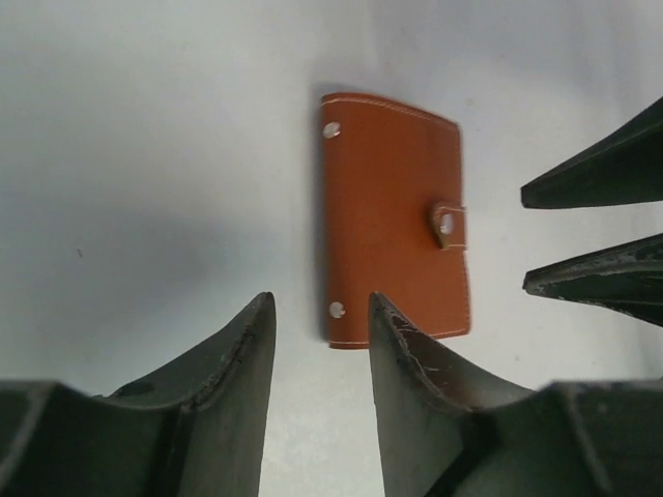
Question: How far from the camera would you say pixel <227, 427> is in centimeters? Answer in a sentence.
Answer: The camera is 7.2 cm from pixel <227, 427>.

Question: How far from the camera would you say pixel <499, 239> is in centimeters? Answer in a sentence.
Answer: The camera is 28.0 cm from pixel <499, 239>.

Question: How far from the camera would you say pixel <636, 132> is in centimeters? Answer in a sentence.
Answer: The camera is 16.0 cm from pixel <636, 132>.

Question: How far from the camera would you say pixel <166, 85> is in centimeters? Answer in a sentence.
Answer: The camera is 15.2 cm from pixel <166, 85>.

